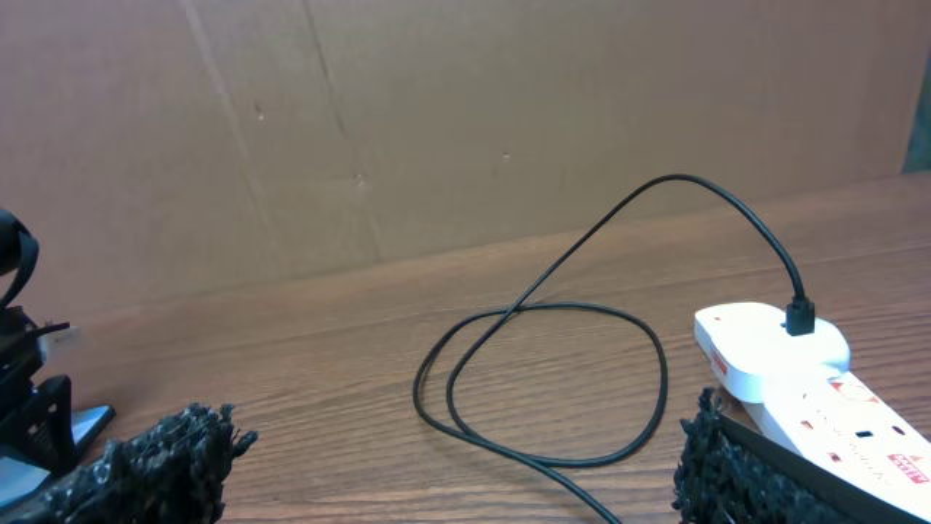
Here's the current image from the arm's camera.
The distance separating the white adapter near (x=816, y=409) from the fingertips is 27.7cm.
